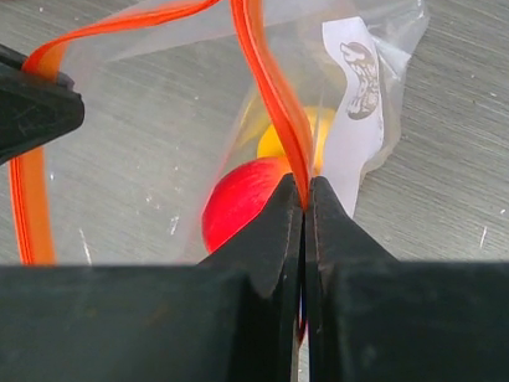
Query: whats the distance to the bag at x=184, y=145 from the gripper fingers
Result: Roughly 0.283 meters
